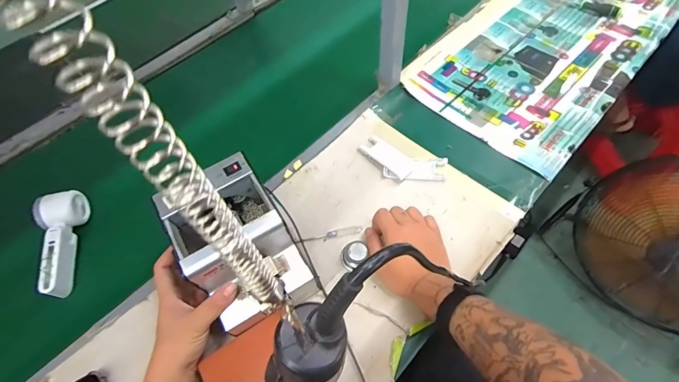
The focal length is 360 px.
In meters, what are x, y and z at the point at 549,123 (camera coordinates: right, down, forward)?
(0.376, -0.122, 0.639)

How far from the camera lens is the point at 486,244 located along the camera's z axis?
53.0cm

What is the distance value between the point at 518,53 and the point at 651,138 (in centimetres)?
79.2

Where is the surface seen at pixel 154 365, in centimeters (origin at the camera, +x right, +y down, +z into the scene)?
(-21.8, 20.5, 42.0)

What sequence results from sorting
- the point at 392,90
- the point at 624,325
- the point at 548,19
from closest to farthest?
1. the point at 392,90
2. the point at 548,19
3. the point at 624,325

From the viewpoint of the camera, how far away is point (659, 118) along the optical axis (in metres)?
1.146

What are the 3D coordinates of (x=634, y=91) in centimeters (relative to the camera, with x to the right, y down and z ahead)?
(97.7, -33.1, 118.3)

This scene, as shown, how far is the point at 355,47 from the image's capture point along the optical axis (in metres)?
0.942

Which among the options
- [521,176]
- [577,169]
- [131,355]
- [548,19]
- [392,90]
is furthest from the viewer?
[577,169]

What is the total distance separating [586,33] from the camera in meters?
0.765

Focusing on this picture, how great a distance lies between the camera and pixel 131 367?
51.0 cm

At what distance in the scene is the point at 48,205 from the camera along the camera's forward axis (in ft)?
1.921

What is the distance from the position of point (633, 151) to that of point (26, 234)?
5.482 feet

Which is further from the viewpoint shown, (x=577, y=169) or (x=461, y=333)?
(x=577, y=169)

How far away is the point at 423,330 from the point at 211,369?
0.906 feet

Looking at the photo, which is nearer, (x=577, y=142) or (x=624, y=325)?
(x=577, y=142)

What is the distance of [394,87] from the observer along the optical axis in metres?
0.693

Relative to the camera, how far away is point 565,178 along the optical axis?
4.554 ft

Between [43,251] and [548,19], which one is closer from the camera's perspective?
[43,251]

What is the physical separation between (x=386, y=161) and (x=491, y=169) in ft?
0.567

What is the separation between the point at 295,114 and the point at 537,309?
3.651 ft

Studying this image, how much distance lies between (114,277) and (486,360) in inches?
22.62

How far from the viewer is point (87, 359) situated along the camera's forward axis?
0.498 metres
